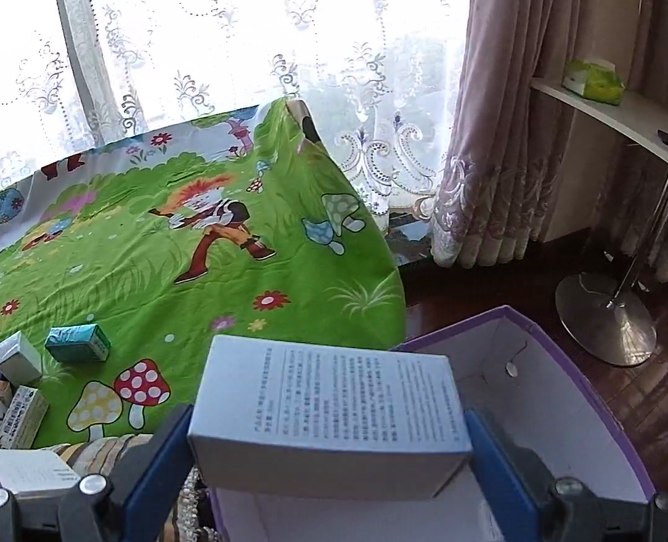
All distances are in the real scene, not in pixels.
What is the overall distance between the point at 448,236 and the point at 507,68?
52.7cm

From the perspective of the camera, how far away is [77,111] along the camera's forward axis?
0.659 meters

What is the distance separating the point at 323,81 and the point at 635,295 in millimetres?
1288

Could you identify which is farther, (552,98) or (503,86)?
(552,98)

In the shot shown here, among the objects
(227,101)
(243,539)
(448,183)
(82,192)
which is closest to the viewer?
(243,539)

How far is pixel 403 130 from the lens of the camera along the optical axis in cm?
99.9

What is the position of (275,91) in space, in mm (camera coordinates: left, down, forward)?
(129, -401, 770)

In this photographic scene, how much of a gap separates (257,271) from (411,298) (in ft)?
2.754

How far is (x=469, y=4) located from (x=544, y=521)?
100.0 centimetres

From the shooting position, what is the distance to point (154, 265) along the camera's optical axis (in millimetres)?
432

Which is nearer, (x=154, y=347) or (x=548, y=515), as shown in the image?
(x=548, y=515)

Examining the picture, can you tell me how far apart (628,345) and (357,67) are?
117.4 cm

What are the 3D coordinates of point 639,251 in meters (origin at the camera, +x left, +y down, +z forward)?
(-0.915, -0.082, 0.864)

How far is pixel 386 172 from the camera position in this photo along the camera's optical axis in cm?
105.7

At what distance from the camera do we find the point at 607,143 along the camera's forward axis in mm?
1055

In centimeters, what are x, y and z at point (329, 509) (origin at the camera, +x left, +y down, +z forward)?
(0.4, 22.0, 30.2)

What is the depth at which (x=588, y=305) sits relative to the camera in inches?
42.92

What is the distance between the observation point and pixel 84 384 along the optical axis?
30.2 cm

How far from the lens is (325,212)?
1.414 ft

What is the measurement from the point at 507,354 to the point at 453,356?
0.211 feet

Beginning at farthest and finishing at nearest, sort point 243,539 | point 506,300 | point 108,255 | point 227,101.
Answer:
point 506,300 → point 227,101 → point 108,255 → point 243,539

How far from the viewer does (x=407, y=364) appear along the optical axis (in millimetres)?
121

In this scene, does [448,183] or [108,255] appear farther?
[448,183]
